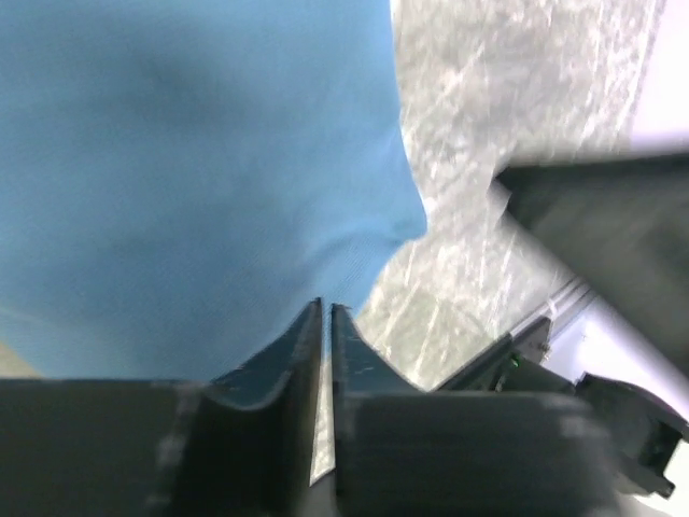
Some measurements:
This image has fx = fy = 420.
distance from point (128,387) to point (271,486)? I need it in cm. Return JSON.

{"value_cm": 3.9}

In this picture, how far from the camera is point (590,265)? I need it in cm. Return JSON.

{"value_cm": 11.5}

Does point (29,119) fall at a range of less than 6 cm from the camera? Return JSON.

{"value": false}

